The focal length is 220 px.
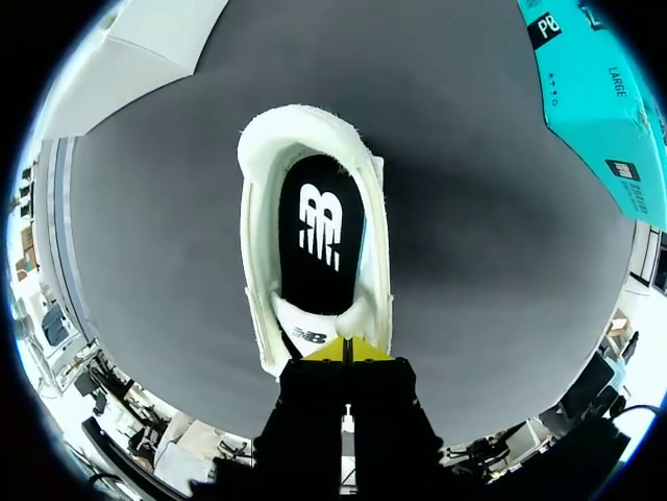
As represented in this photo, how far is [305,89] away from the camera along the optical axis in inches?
5.71

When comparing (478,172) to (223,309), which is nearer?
(478,172)

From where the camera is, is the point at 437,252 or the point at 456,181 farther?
the point at 437,252

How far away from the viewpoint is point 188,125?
148 mm

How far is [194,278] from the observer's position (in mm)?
202

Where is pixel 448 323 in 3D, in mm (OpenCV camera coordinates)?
(111, 74, 220)

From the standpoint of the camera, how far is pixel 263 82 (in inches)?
5.52

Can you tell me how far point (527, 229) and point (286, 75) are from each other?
0.954 ft

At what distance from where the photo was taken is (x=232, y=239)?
0.619 ft

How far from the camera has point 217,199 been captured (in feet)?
0.576

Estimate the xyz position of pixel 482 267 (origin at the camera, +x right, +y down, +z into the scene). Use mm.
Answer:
(138, 11, 199)

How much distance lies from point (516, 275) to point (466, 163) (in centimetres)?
14.4

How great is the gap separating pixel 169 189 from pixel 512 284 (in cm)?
40.4

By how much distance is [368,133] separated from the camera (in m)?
0.159

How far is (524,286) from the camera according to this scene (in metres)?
0.208

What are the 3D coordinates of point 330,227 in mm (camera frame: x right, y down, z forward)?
(-12, -20, 143)

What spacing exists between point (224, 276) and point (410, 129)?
22.5 centimetres

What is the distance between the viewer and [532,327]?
0.231 m

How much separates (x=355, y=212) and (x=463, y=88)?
16.7 cm

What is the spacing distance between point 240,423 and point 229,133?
0.493 m
